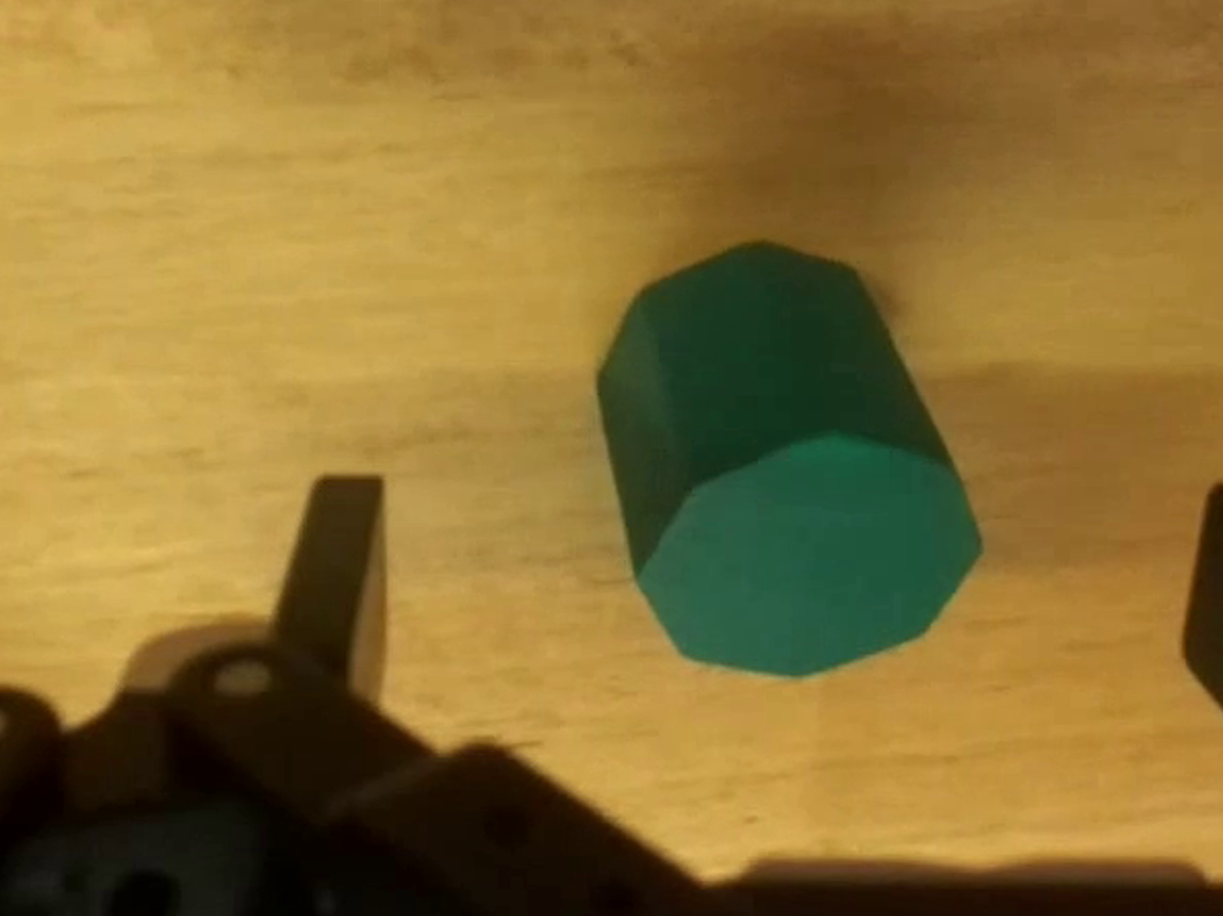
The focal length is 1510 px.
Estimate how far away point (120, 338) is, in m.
0.191
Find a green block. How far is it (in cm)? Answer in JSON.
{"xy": [799, 527], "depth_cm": 16.6}
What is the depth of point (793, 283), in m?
0.185
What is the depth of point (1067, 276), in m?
0.199
